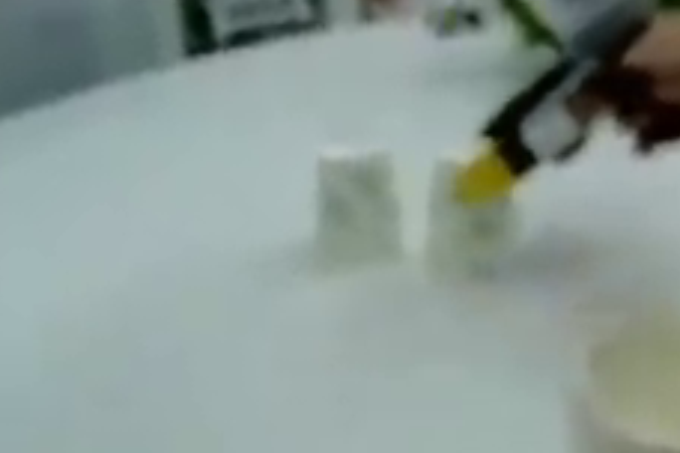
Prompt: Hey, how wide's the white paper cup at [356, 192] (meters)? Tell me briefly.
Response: Close to 0.058 m.

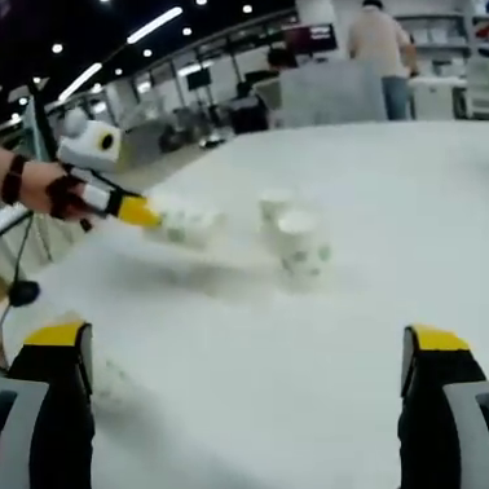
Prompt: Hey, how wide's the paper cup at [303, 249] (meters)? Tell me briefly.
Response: Close to 0.052 m.

